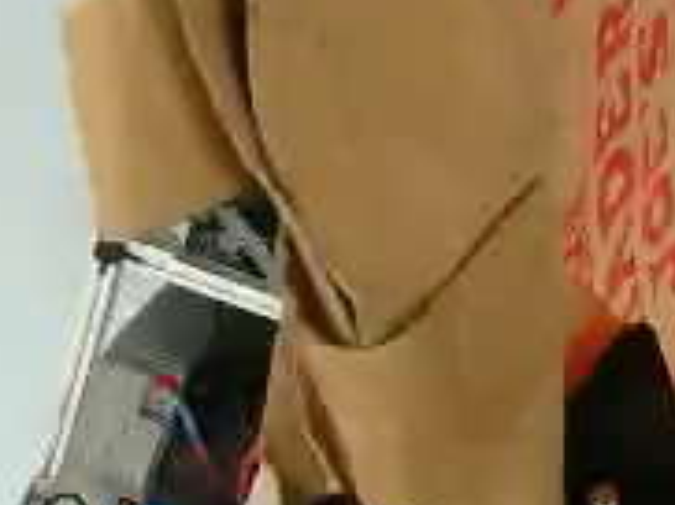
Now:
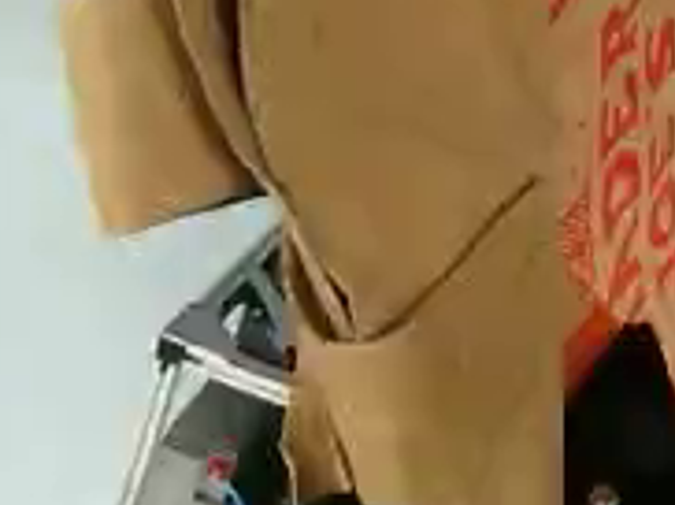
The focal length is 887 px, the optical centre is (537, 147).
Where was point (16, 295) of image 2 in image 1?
out of view
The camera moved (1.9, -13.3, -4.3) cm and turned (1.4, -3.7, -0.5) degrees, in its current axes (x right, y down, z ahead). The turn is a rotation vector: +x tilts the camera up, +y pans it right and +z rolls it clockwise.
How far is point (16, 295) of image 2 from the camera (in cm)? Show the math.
In image 1: out of view, so can't triangulate
Depth ≈ 138.5 cm
